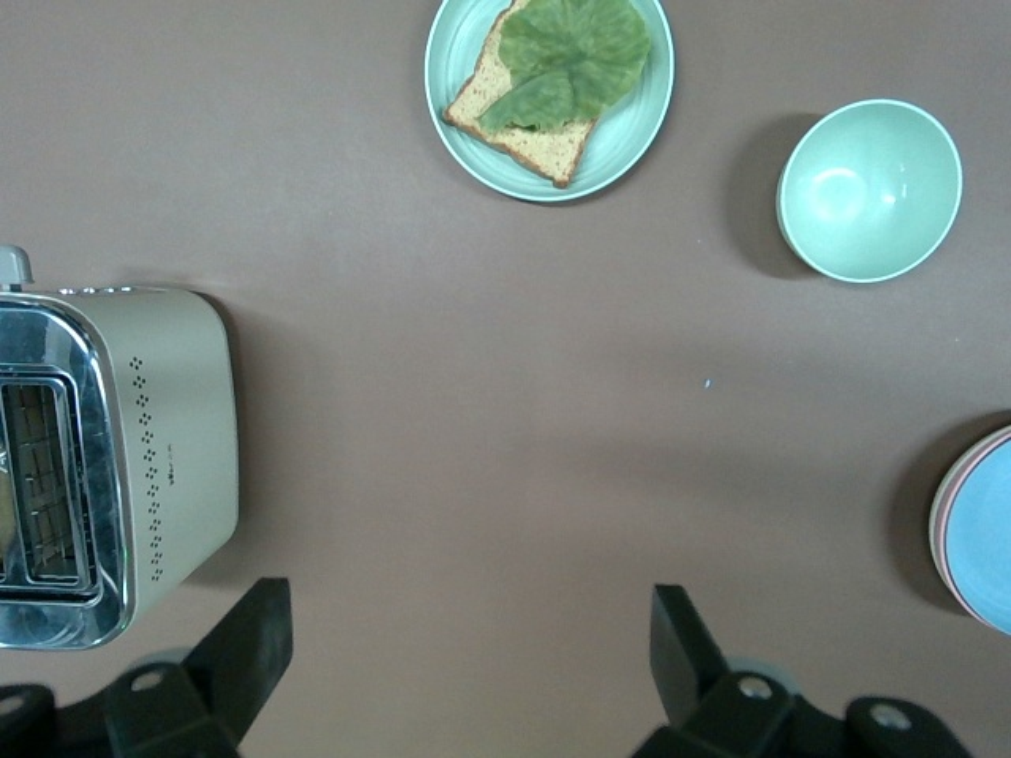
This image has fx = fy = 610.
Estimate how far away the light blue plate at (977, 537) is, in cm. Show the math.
True size ≈ 13.7 cm
Edges: (977, 463), (977, 615)
Apparent size = 615 - 463 = 152 px
Depth = focal length · true size / apparent size = 610 · 13.7 / 152 = 55.0 cm
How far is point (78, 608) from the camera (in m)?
0.430
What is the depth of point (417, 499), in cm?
58.1
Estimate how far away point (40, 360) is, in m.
0.389
